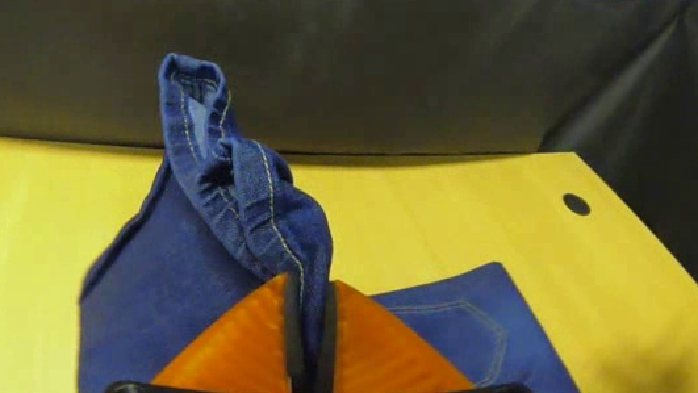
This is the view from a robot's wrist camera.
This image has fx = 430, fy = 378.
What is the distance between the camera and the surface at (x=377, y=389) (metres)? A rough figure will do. About 0.09 m from the camera.
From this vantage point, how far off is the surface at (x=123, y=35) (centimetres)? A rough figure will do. Estimated at 34 cm.
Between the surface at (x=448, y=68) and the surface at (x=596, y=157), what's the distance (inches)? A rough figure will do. approx 17 in
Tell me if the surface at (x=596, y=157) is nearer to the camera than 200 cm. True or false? true
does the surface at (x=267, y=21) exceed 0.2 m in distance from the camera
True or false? true
